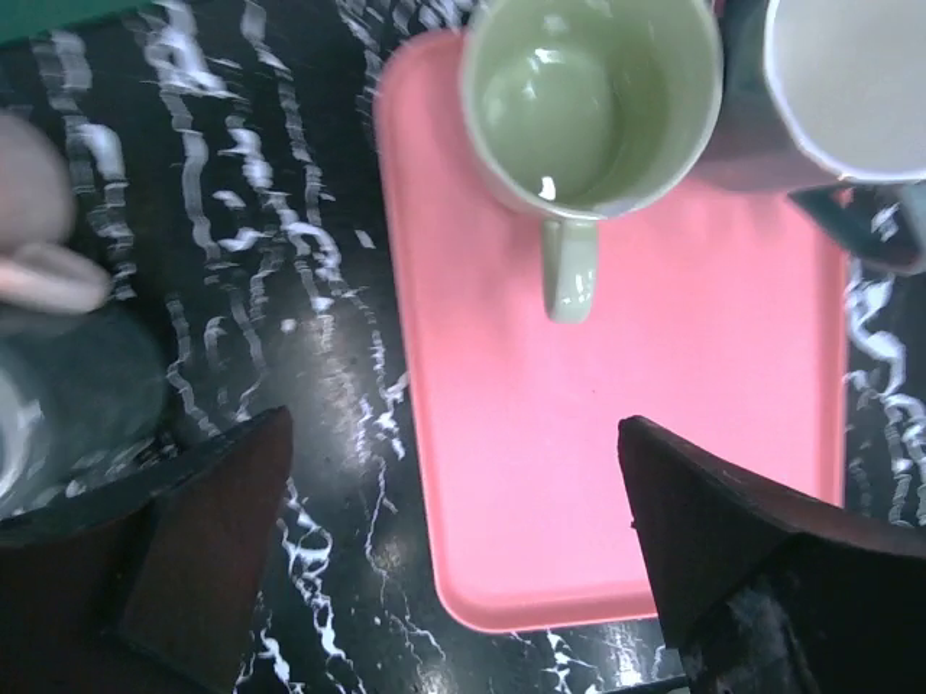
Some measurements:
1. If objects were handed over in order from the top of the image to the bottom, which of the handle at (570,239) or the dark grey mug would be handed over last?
the handle
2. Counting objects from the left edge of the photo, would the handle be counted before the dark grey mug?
yes
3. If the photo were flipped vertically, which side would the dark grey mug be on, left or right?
right
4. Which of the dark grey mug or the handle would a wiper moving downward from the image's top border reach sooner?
the dark grey mug
